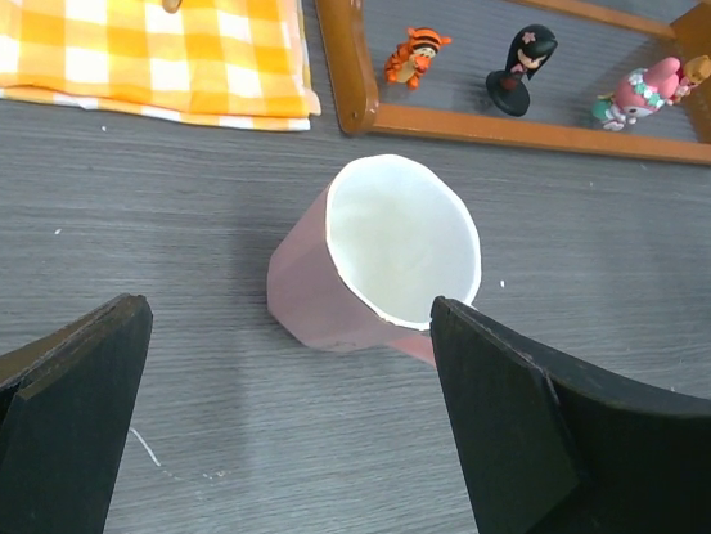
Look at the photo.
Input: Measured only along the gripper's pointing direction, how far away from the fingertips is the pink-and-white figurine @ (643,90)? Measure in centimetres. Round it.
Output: 30 centimetres
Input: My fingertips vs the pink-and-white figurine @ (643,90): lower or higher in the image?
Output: Lower
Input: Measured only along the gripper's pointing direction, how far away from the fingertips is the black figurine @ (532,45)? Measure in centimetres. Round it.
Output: 29 centimetres
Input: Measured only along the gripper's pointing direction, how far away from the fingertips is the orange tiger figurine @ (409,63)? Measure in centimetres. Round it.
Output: 25 centimetres
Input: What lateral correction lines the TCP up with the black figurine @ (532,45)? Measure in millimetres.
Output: Right 189 millimetres
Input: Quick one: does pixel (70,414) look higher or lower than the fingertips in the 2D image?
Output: Lower
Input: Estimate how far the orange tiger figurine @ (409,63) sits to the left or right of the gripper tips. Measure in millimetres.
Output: Right 84 millimetres
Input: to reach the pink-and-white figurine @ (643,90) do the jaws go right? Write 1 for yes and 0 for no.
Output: 1
